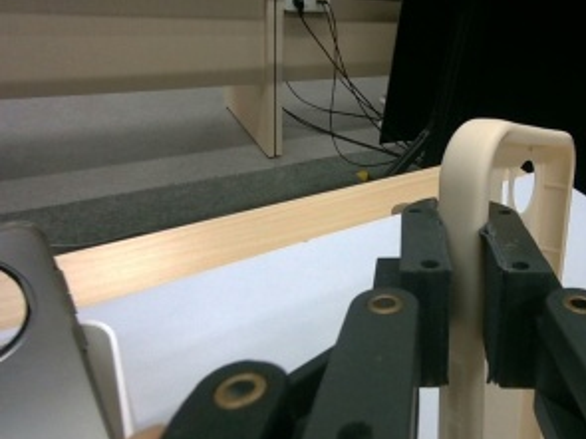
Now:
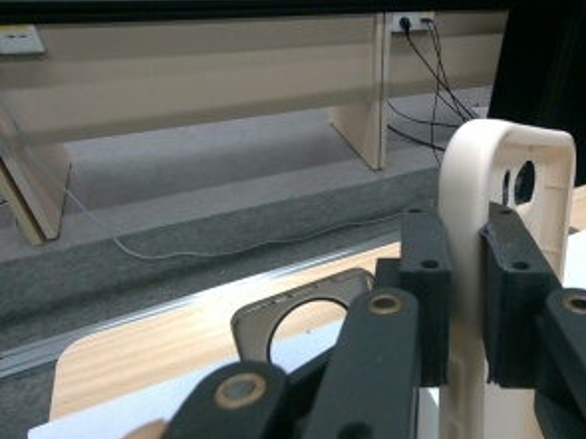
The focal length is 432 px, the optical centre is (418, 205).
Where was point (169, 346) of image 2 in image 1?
out of view
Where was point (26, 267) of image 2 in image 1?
out of view
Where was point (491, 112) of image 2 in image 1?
[388, 104]
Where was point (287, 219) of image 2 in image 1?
[164, 207]
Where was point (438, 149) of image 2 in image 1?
[336, 138]
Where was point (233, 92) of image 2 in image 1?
[96, 63]
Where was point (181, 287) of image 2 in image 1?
hidden
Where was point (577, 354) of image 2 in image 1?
on the gripper
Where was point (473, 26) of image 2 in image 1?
[373, 13]
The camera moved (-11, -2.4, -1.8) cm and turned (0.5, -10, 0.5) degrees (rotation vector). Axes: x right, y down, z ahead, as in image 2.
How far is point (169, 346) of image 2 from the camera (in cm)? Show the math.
In image 1: out of view, so can't triangulate
Depth by eye ≈ 38.5 cm
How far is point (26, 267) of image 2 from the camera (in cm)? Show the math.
In image 1: out of view, so can't triangulate
Depth by eye ≈ 131.1 cm
